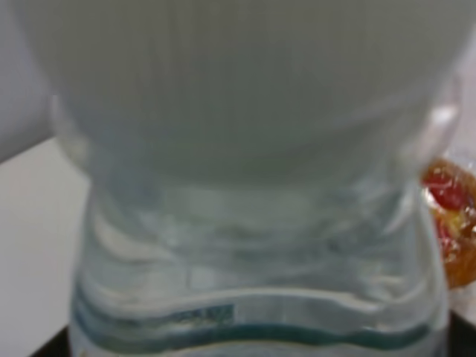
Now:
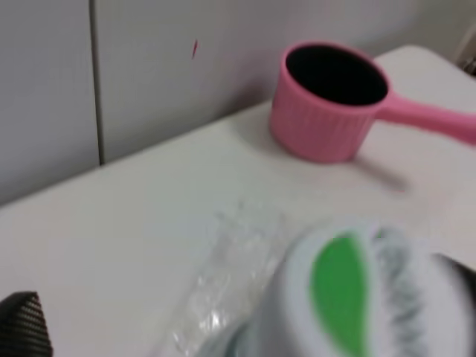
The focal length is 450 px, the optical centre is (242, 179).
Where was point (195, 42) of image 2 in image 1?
out of view
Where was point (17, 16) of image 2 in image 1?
out of view
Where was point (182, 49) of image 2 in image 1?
out of view
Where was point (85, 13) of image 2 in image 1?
out of view
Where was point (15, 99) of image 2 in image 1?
out of view
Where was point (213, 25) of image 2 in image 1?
out of view
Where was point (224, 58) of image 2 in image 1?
out of view
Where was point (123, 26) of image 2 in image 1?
out of view
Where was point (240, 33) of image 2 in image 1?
out of view
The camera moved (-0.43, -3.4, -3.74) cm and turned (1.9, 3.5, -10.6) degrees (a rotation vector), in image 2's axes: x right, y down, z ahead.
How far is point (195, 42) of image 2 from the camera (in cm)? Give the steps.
In image 1: out of view, so can't triangulate
Estimated depth ≈ 35.3 cm
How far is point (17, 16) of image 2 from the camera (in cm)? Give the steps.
In image 1: out of view, so can't triangulate
Estimated depth ≈ 25.0 cm
